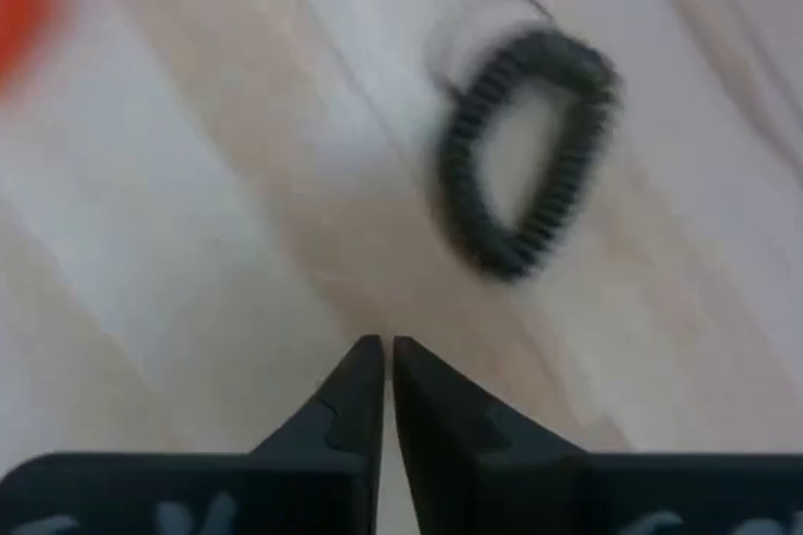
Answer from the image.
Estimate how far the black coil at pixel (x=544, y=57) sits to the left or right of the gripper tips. right by 35 mm
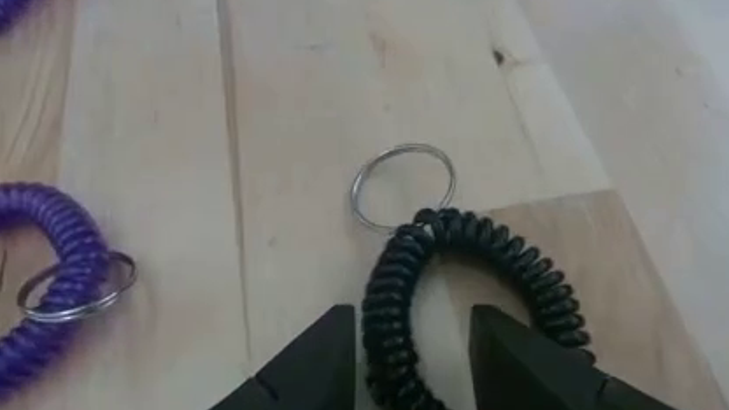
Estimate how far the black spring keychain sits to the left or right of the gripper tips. right by 9 mm
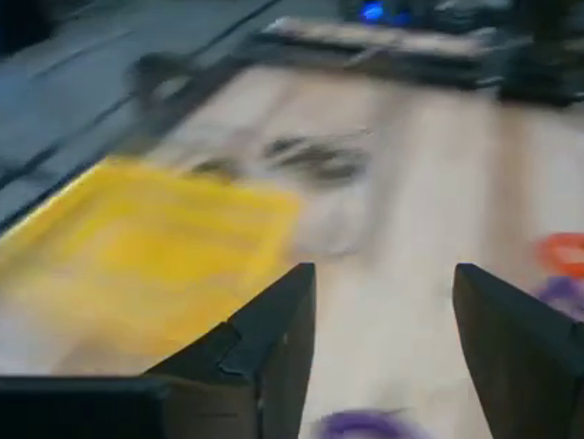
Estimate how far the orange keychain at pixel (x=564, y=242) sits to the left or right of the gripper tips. right by 156 mm
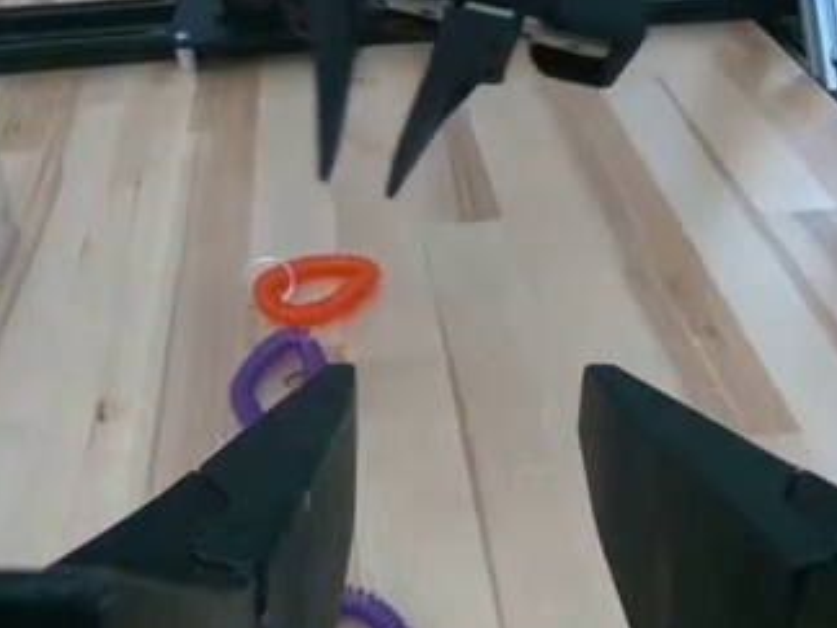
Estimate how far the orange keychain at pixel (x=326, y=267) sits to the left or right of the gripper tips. left by 46 mm
